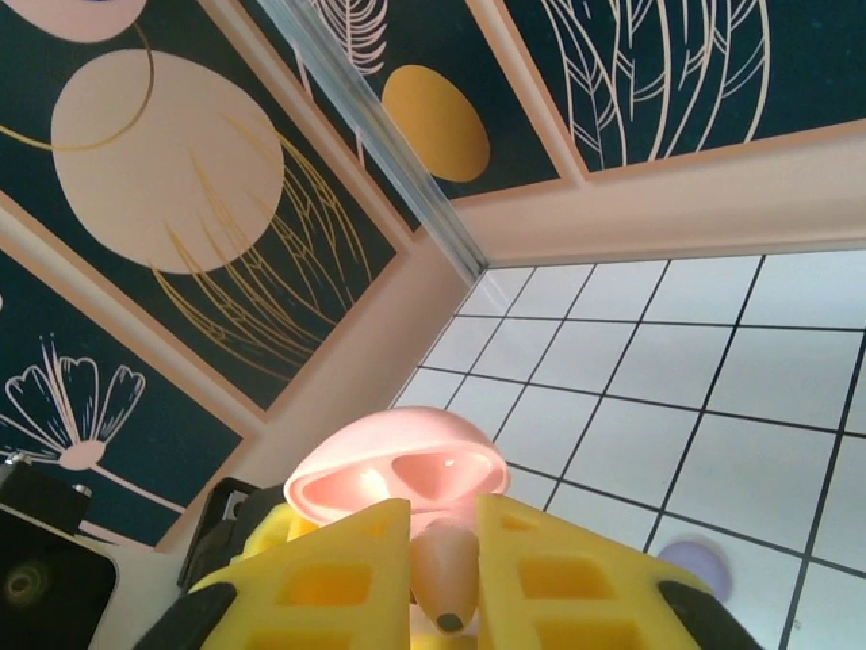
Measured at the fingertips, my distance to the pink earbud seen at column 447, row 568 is 1 centimetre.
